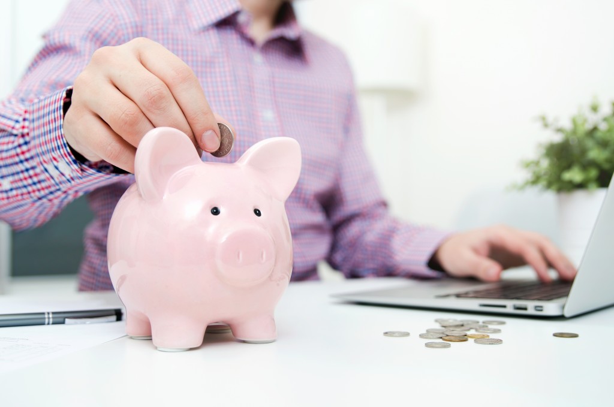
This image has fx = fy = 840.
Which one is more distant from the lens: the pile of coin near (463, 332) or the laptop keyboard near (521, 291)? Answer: the laptop keyboard
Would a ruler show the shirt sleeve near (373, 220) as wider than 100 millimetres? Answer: yep
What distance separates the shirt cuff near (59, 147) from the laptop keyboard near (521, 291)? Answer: 458 millimetres
